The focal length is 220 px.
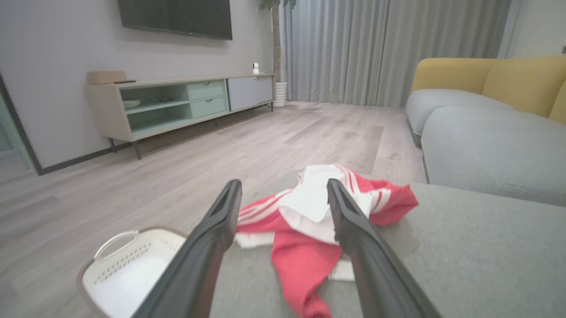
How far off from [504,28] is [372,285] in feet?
13.095

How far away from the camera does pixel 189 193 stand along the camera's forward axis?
3.576 ft

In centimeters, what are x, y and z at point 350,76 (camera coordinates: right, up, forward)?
(105.3, 146.3, 339.9)

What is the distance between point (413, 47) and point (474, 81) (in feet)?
3.716

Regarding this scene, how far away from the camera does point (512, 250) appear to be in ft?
0.778

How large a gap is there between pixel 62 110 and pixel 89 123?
0.540 feet

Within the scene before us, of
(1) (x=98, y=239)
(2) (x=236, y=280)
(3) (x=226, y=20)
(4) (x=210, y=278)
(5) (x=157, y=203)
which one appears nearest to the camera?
(4) (x=210, y=278)

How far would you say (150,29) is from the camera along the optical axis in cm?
161.0

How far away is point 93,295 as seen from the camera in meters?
0.458

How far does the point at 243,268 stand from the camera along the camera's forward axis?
0.245 m

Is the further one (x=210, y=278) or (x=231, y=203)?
(x=231, y=203)

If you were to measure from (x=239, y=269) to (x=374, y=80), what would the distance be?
365.4 cm

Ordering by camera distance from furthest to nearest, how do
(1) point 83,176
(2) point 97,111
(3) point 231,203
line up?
(2) point 97,111 → (1) point 83,176 → (3) point 231,203

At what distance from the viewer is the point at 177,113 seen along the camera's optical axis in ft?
6.088

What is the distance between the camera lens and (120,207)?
3.216 ft

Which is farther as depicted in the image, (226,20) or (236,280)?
(226,20)

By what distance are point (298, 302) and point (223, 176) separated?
1.133 metres

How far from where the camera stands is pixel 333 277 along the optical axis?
0.731ft

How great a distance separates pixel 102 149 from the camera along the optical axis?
1575mm

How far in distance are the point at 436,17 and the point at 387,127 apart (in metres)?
1.881

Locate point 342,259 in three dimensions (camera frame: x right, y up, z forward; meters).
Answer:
(0.066, -0.103, 0.245)

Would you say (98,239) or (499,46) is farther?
(499,46)

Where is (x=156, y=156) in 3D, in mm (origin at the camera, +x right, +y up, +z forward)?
(-926, 95, 1564)
